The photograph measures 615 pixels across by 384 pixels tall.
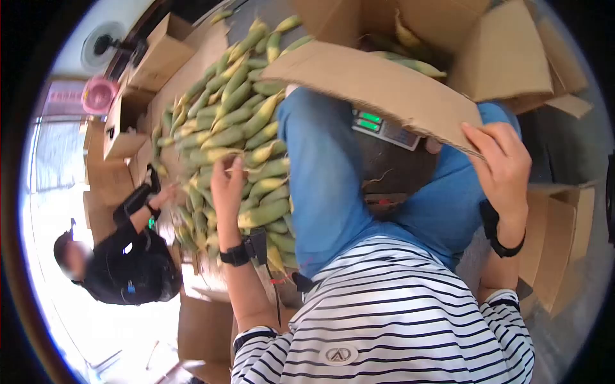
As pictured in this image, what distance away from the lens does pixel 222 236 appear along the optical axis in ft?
1.00

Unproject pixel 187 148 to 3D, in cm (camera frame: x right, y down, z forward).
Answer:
(-62.8, -24.0, 74.7)

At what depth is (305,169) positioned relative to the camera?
0.28m

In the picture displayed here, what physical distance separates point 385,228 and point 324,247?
134mm

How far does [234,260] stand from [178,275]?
2.595ft

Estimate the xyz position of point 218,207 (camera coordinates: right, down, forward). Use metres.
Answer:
(-0.177, 0.013, 0.304)

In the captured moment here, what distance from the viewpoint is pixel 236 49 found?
0.65 metres

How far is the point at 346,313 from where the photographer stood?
0.22 metres

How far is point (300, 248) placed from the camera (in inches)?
15.22

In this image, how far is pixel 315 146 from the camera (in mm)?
262

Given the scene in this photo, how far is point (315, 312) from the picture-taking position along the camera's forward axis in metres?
0.24

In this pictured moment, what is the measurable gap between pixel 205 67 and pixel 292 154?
116.2cm

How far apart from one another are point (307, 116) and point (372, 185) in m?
0.72

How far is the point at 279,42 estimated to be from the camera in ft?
2.19

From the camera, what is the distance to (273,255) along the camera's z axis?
71.6 centimetres

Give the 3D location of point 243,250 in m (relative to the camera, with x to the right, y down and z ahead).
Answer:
(-0.141, 0.092, 0.329)
